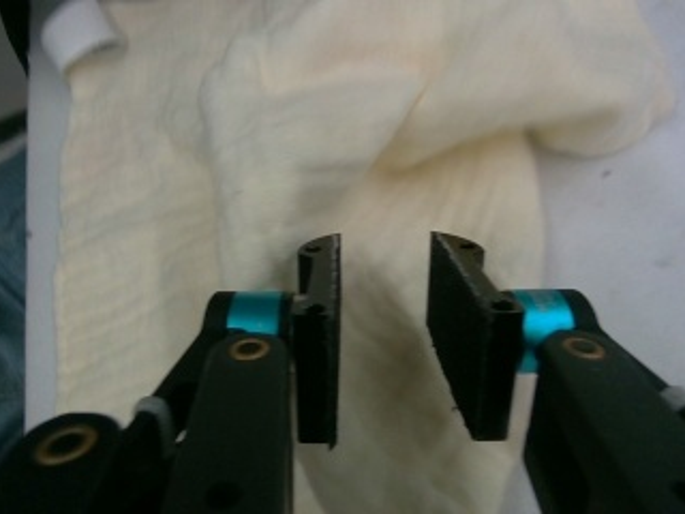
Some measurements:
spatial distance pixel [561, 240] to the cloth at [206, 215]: 12.0 centimeters.
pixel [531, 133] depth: 15.2 centimeters.
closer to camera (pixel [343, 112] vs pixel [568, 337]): Pixel [568, 337].
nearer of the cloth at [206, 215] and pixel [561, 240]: Pixel [561, 240].
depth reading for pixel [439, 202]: 15.0 centimeters.
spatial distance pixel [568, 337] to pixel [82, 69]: 26.9 centimeters.
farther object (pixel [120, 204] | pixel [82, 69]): Pixel [82, 69].
